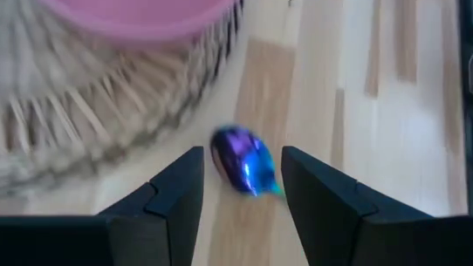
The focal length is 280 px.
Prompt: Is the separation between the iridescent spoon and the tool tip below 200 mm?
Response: yes

